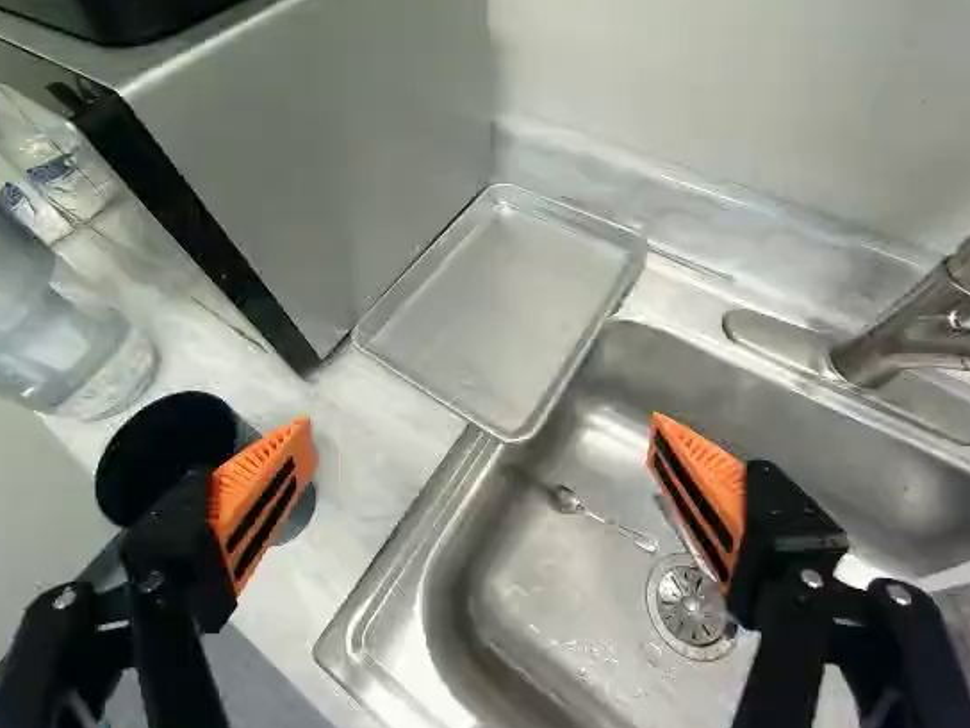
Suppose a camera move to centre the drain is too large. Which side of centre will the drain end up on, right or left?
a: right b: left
b
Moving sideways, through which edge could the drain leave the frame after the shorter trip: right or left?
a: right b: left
a
